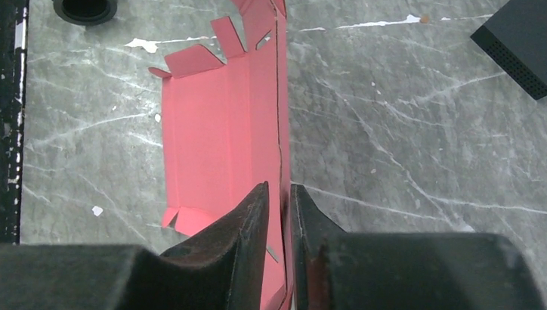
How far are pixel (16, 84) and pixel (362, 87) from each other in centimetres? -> 35.9 centimetres.
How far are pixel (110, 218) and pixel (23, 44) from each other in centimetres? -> 21.1 centimetres.
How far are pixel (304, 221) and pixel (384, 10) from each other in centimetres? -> 33.9 centimetres.
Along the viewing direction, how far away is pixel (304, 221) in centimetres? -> 9.7 centimetres.
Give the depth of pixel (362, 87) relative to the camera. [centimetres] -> 34.3 centimetres.
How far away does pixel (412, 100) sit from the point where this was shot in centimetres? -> 34.0 centimetres.
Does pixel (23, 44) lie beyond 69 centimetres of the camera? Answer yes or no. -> No.
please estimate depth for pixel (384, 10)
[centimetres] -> 35.9 centimetres.
